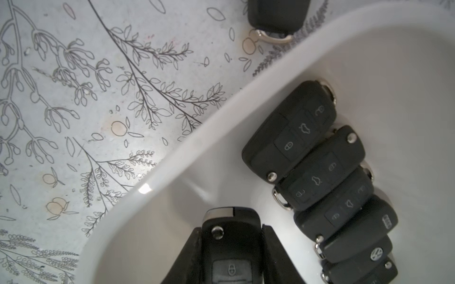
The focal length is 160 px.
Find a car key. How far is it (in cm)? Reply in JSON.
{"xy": [299, 122], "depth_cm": 9.6}
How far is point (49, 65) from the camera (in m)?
0.087
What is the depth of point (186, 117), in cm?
10.5
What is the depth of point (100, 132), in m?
0.100
